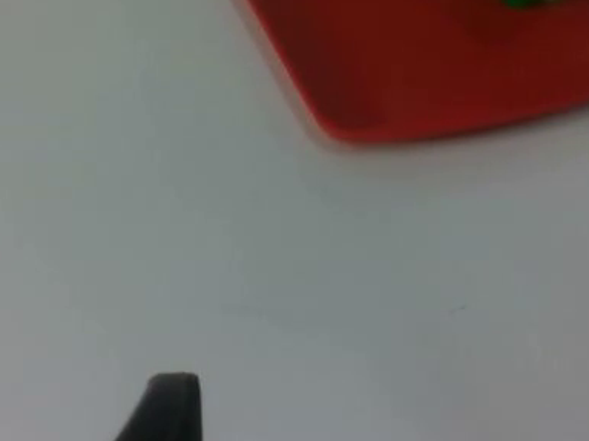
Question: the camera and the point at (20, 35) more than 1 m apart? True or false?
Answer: False.

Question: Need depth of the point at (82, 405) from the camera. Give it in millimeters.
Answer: 423 mm.

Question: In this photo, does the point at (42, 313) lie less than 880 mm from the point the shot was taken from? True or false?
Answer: True.

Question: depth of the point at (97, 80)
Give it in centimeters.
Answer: 54.8 cm.

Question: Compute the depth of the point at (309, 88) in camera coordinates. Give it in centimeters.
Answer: 53.6 cm.

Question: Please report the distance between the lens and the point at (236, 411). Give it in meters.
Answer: 0.424 m.

